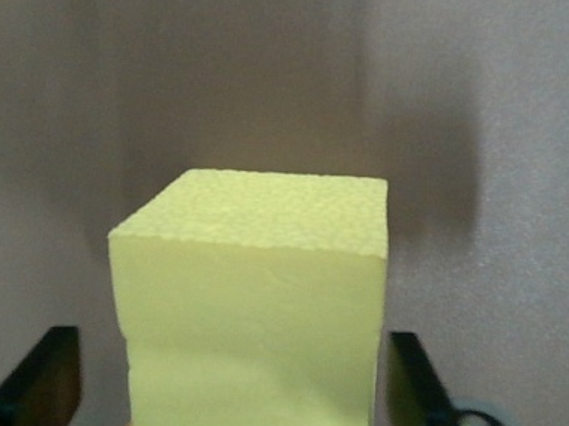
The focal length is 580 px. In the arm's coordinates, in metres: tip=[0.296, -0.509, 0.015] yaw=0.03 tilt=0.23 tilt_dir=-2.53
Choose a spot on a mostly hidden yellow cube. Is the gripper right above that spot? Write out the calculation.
Mostly hidden yellow cube: pixel (251, 338)
Where the gripper would land: (233, 367)
Gap right in the picture ≈ 0.014 m
Gap up in the picture ≈ 0.031 m
Picture right, in the arm's axes = (cos(yaw), sin(yaw)) = (cos(0.03), sin(0.03)) = (1.000, 0.030)
Picture up, in the arm's axes = (-sin(yaw), cos(yaw)) = (-0.030, 1.000)
Move = gap right × picture right + gap up × picture up = 0.014 × (1.000, 0.030) + 0.031 × (-0.030, 1.000) = (0.013, 0.031) m
Goal = tip + move = (0.296, -0.509) + (0.013, 0.031) = (0.309, -0.478) m
Length of the move = √(0.013² + 0.031²) = 0.034 m
Lined up (within 0.02 m)? 0.034 ≥ 0.02, so no
